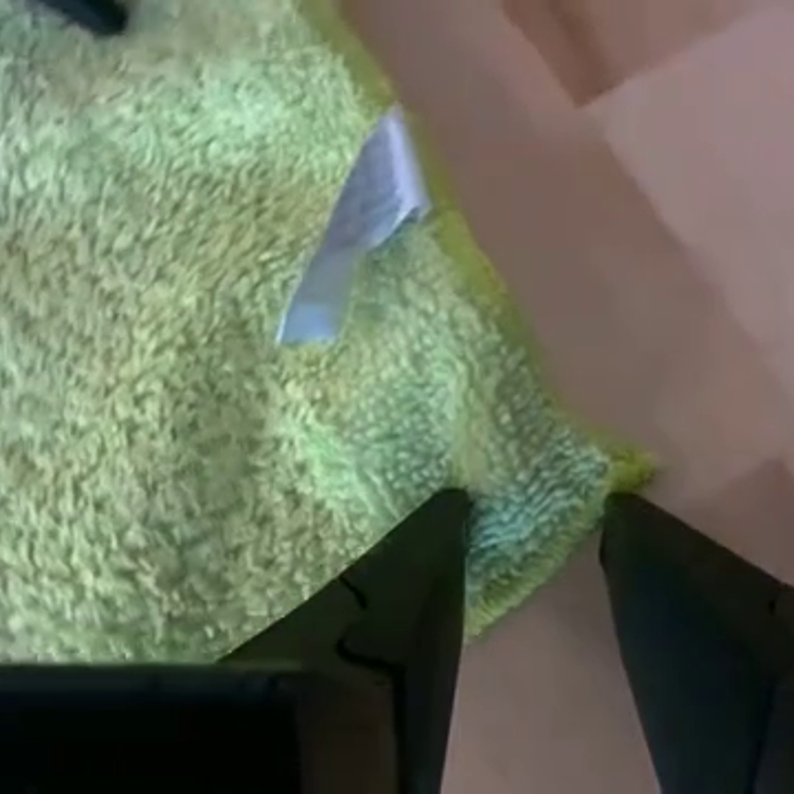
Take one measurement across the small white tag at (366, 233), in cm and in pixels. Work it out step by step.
Physical size ~ 3.6 cm
Edge pixels: (313, 340), (412, 143)
Size in the image = sqrt((412 - 313)**2 + (340 - 143)**2) = 220 px
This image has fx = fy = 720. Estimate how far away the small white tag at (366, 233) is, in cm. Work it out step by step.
Depth = focal length * physical size / size in the image = 720 * 3.6 / 220 = 11.8 cm
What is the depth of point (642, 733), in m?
0.095
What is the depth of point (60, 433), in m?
0.115
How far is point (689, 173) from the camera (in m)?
0.112
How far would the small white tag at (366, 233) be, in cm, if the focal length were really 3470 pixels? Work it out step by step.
Depth = focal length * physical size / size in the image = 3470 * 3.6 / 220 = 56.8 cm
